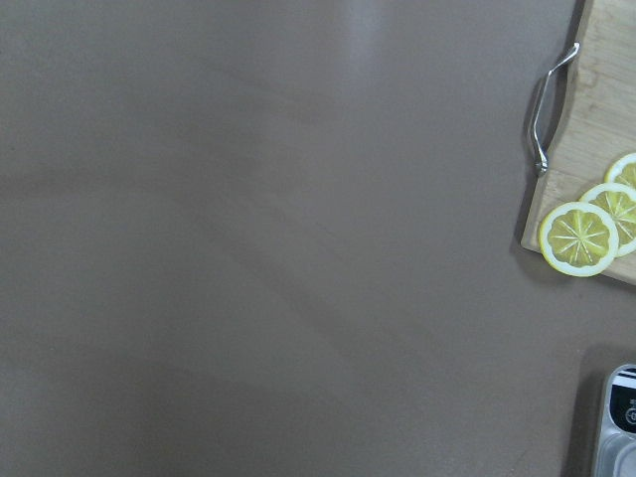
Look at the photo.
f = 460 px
- How far away does the surface at x=211, y=139 sit from the point where this was shot?
- The camera is 37.5 cm from the surface at x=211, y=139.
- Give me the depth of the surface at x=158, y=224.
- Roughly 36.7 cm.
- How far does the camera sit from the surface at x=104, y=106?
- 37.4 cm, roughly.
- How far does the surface at x=160, y=188 lie from the point of view of this shot?
- 37.0 cm.
